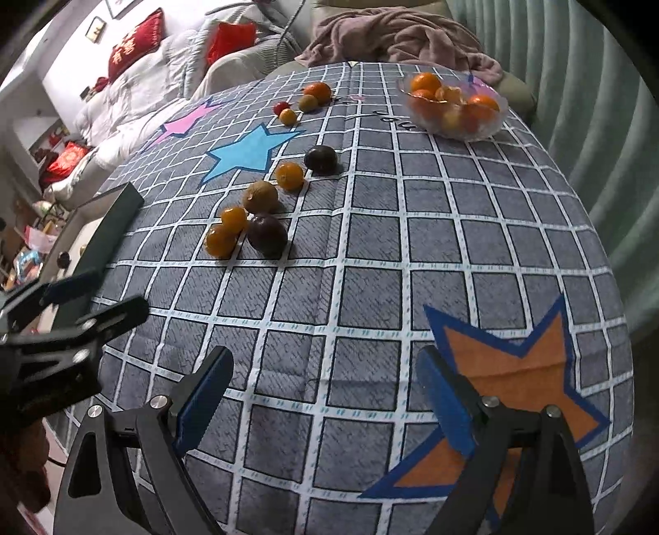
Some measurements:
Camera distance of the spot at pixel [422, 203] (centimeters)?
16.7 cm.

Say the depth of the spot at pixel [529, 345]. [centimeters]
10.3 cm.

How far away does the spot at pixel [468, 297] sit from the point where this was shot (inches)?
5.0 in.

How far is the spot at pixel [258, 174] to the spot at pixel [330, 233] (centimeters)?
10.8 cm.

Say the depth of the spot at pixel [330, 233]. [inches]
6.5 in.

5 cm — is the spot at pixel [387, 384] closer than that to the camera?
No.

